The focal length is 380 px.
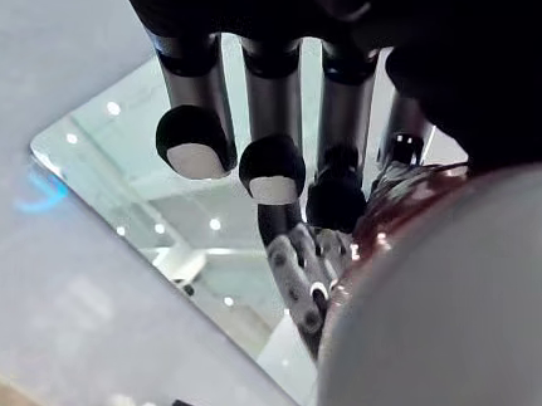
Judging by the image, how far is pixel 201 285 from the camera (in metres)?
0.876

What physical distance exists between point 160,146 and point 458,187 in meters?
0.083

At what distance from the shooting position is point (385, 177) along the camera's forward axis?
0.141m

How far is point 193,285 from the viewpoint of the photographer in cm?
86.8

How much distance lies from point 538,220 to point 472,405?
0.027 meters

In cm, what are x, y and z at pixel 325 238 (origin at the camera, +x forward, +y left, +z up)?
(15.5, -2.2, -1.5)

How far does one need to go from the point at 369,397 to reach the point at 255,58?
0.297ft

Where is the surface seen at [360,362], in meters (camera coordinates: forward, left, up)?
(0.051, -0.013, -0.023)

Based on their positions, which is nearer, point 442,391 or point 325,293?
point 442,391

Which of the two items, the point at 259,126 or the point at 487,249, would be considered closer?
the point at 487,249

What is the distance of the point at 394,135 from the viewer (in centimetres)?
14.4

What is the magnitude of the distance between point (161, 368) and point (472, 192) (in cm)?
86.3

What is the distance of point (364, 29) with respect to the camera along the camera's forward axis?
64 mm

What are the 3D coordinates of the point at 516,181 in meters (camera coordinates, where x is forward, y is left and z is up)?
(0.053, -0.035, 0.003)

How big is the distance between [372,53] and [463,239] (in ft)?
0.247

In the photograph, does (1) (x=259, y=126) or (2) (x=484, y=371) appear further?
(1) (x=259, y=126)

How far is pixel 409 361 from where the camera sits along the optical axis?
5.0 centimetres

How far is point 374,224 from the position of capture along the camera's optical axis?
0.218 ft

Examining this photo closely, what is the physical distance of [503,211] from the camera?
0.051m

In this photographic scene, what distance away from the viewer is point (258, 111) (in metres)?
0.121

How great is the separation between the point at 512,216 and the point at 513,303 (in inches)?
0.48
